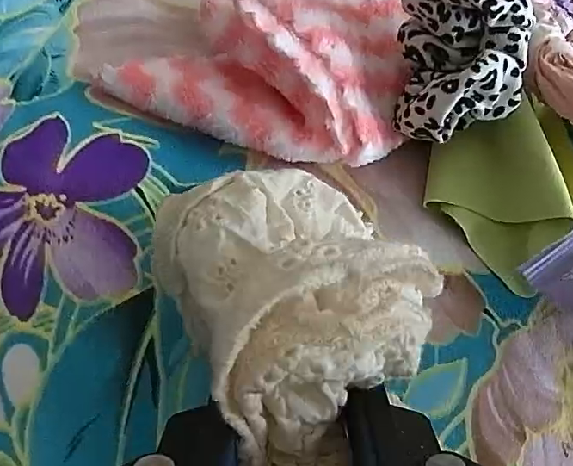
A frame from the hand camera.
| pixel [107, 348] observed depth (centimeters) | 13.7 |
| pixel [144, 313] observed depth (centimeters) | 14.6 |
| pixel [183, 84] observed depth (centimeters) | 17.7 |
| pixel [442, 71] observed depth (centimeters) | 18.6 |
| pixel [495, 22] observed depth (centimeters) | 16.2 |
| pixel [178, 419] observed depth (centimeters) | 9.4 |
